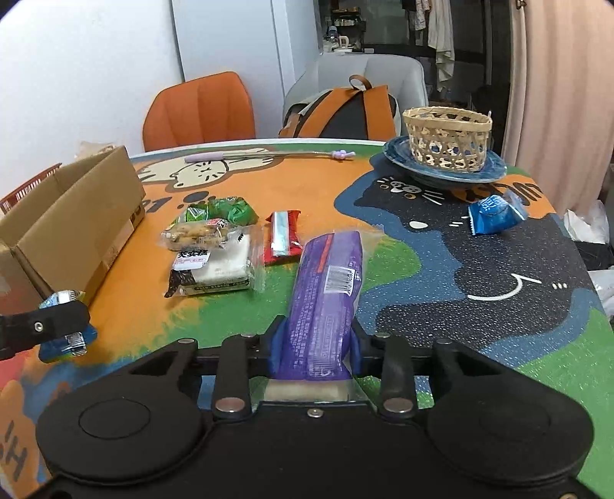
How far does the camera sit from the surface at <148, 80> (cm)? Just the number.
89.6
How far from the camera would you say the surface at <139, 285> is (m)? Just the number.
0.230
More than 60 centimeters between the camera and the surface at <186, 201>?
No
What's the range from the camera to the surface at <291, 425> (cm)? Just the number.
5.1
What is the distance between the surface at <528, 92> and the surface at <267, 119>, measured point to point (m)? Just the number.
1.292
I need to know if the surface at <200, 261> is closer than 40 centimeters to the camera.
Yes
